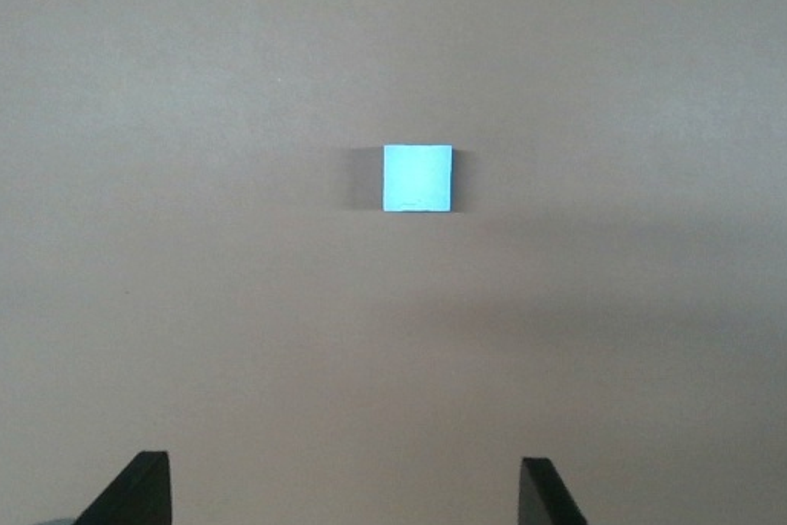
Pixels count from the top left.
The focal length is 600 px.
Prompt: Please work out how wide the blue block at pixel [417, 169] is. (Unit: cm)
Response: 6.0

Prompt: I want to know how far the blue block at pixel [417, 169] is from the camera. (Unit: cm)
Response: 53.6

